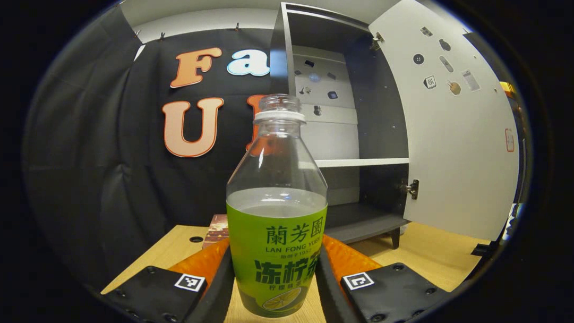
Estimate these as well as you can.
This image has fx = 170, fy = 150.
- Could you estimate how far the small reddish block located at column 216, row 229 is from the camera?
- 42.0 centimetres from the camera.
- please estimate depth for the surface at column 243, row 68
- It's roughly 71.4 centimetres from the lens.
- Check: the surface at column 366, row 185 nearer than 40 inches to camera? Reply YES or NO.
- YES
